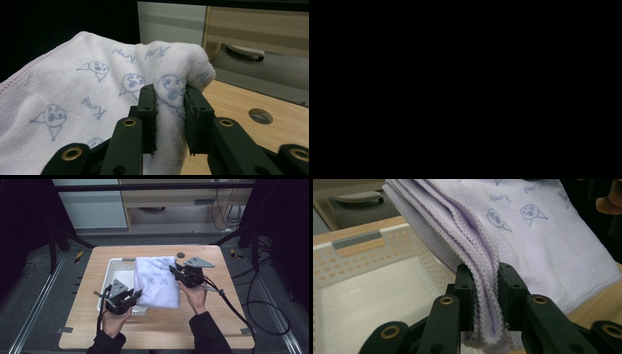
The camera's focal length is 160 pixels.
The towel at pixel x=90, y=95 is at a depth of 12.9 cm.
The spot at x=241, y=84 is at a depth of 135.4 cm.
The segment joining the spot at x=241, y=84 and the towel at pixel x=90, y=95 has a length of 146.4 cm.
